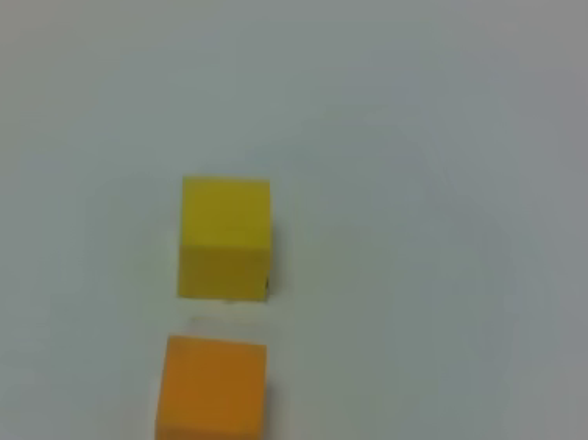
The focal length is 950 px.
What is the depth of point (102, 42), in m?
0.55
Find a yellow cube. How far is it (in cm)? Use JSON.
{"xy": [225, 253], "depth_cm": 41.5}
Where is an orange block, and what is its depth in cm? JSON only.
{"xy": [211, 406], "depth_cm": 36.3}
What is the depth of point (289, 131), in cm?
51.7
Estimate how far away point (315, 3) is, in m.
0.59
